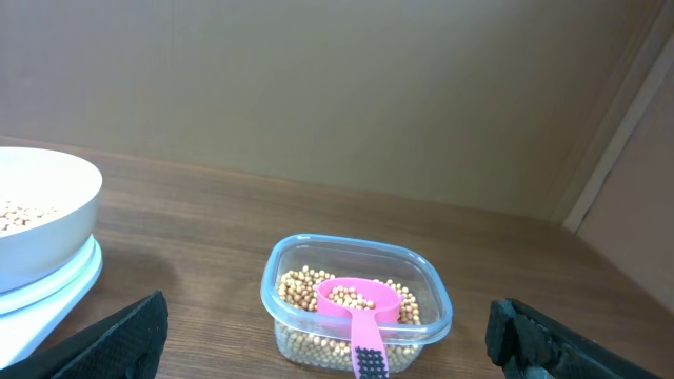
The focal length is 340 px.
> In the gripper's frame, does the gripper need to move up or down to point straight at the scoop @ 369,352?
down
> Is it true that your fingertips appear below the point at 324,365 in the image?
no
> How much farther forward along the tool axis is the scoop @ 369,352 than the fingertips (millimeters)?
77 millimeters
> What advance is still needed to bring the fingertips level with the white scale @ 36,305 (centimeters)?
13.2 centimeters
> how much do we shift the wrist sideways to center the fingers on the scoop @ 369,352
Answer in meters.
0.021 meters to the right
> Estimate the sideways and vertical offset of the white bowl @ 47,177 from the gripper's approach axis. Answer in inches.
11.4 inches to the left, then 2.3 inches down
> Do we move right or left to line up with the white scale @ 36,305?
left
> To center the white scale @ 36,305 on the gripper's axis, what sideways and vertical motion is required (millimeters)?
237 millimeters to the left, then 125 millimeters down
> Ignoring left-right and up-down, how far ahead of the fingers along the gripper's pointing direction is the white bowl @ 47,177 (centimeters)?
24.0 centimeters
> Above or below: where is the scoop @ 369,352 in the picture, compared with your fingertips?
below
